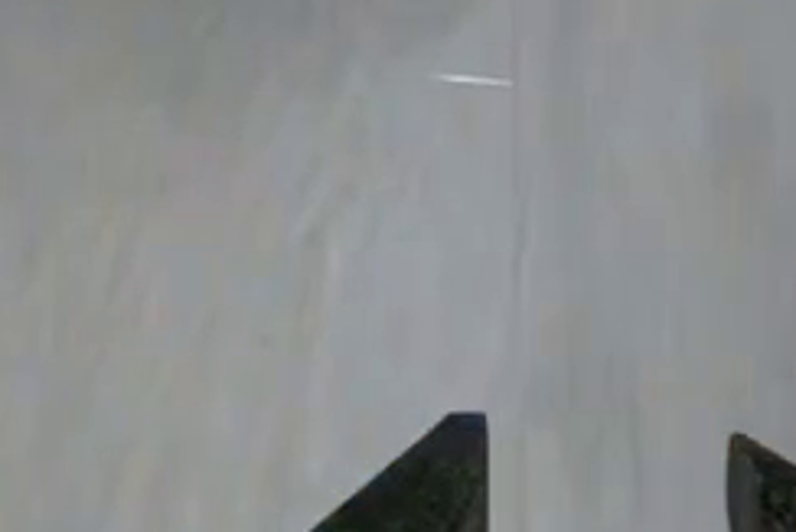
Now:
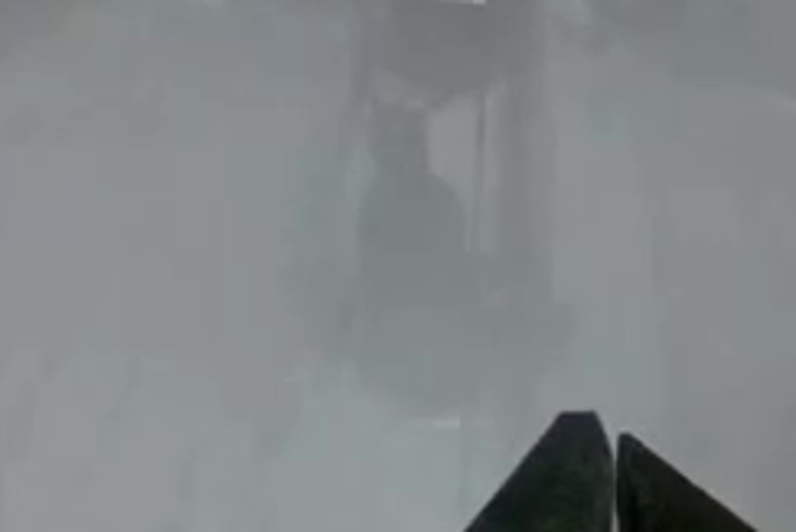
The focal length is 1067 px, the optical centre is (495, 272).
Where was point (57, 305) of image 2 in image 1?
[33, 160]
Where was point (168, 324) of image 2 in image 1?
[159, 172]
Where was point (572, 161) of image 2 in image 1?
out of view
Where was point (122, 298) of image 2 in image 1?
[105, 144]
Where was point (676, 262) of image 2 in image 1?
[734, 29]
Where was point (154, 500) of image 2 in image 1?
[168, 392]
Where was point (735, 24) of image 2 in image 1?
out of view
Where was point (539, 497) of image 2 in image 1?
on the gripper
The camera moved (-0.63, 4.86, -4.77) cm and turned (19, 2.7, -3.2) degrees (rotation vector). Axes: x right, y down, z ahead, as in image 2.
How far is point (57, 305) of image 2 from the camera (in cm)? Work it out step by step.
Same point in image 1: (33, 160)
Lens distortion: small
Without the rotation = (33, 160) rotated by (-19, -2.7, 3.2) degrees = (-40, 491)
Parallax in y = 491 − 305 = 186 px
Pixels from centre = 491 − 272 = 219 px
Depth = (focal length × move down − pixels from centre × move ahead) / parallax = (1067 × 4.86 − 219 × (-4.77)) / 186 = (5185.62 − (-1044.63)) / 186 = 6230.25 / 186 = 33.5 cm
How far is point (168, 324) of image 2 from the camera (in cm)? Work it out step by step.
Same point in image 1: (159, 172)
Lens distortion: small
Without the rotation = (159, 172) rotated by (-19, -2.7, 3.2) degrees = (91, 511)
Parallax in y = 511 − 324 = 187 px
Pixels from centre = 511 − 272 = 239 px
Depth = (focal length × move down − pixels from centre × move ahead) / parallax = (1067 × 4.86 − 239 × (-4.77)) / 187 = (5185.62 − (-1140.03)) / 187 = 6325.65 / 187 = 33.8 cm
